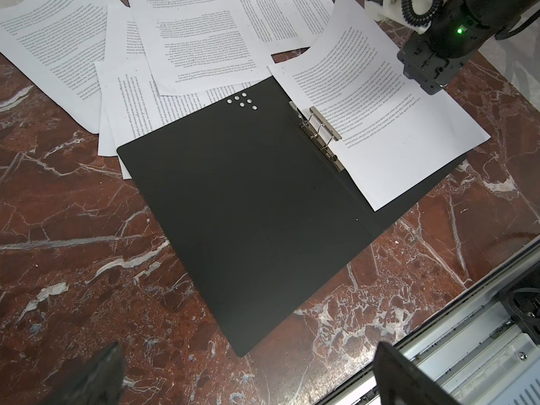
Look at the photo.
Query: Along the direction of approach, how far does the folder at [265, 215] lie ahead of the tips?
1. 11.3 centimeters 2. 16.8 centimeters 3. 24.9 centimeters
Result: 3
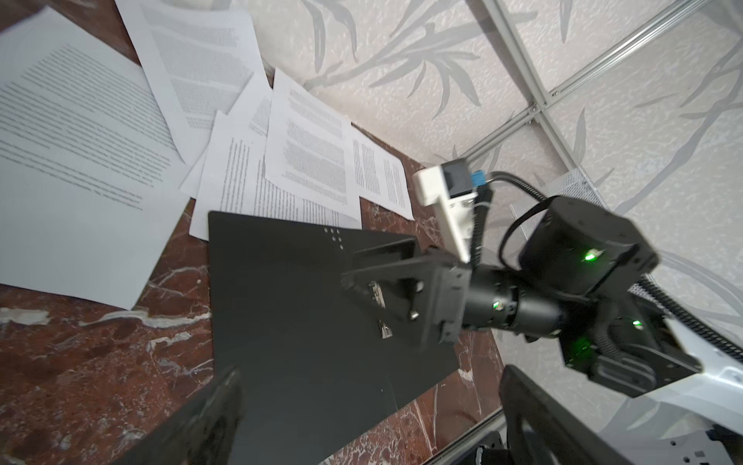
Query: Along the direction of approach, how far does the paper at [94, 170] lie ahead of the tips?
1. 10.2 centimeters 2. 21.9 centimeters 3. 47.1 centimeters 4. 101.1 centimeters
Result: 2
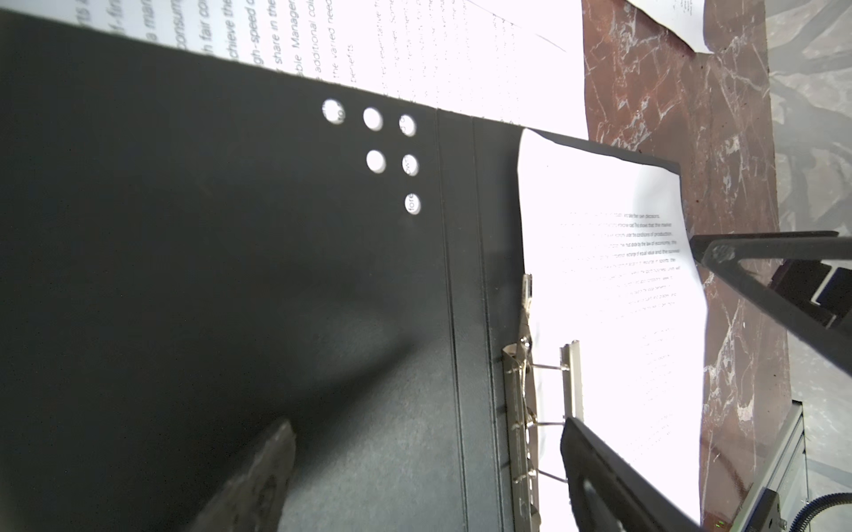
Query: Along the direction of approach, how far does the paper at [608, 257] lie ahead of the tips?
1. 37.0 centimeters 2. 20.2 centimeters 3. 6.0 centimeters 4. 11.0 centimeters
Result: 4
